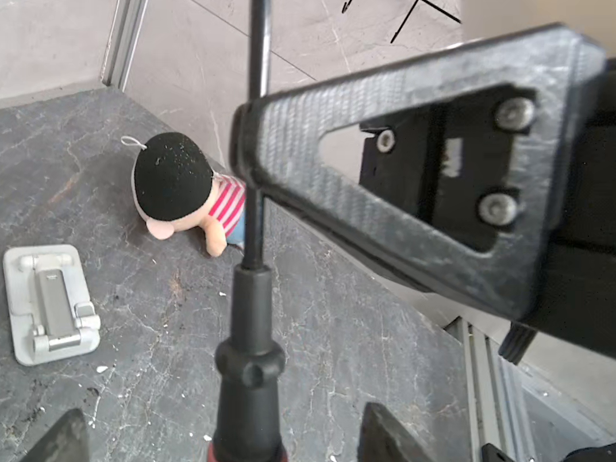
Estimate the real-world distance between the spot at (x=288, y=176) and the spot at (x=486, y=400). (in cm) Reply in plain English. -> Straight-line distance, the spot at (x=288, y=176) to the spot at (x=486, y=400): 58.5 cm.
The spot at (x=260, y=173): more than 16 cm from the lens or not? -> no
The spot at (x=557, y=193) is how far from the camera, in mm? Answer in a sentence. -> The spot at (x=557, y=193) appears at a camera distance of 103 mm.
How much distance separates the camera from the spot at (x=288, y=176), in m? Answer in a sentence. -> In this image, the depth of the spot at (x=288, y=176) is roughly 0.081 m.
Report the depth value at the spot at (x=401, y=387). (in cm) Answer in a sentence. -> Relative to the camera, the spot at (x=401, y=387) sits at a depth of 50.5 cm.
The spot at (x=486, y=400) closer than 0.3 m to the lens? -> no
